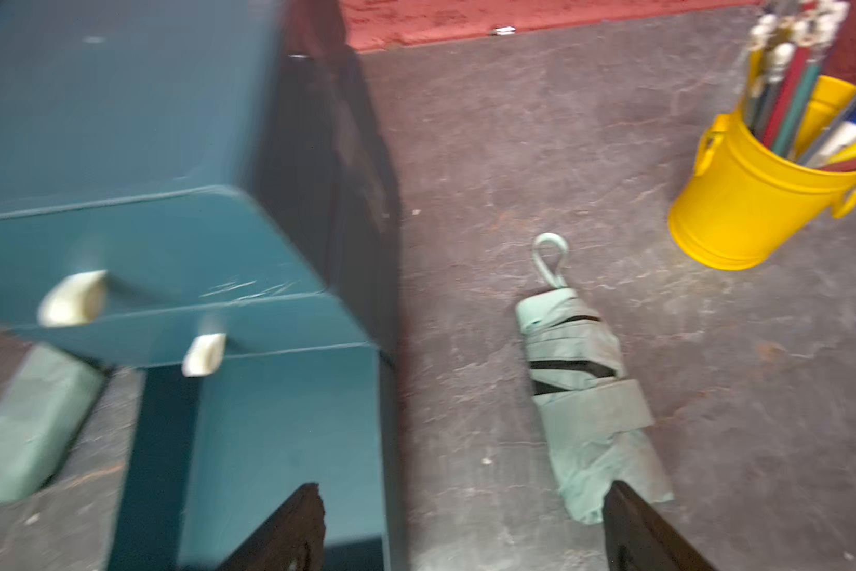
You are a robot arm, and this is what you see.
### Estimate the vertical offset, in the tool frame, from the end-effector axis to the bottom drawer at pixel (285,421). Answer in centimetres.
You'd move 13.5 cm down.

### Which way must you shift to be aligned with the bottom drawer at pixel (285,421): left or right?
For the bottom drawer at pixel (285,421), it's left.

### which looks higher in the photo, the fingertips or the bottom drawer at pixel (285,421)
In the photo, the bottom drawer at pixel (285,421) appears higher than the fingertips.

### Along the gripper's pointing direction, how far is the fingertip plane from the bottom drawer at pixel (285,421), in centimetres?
17.0 cm forward.

